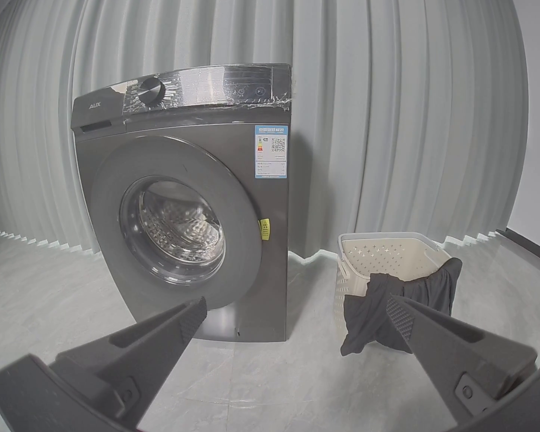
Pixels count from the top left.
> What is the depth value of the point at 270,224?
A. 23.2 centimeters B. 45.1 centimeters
B
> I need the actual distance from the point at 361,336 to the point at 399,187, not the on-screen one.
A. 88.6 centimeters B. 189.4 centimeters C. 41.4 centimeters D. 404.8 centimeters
A
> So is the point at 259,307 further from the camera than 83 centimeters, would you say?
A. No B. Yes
A
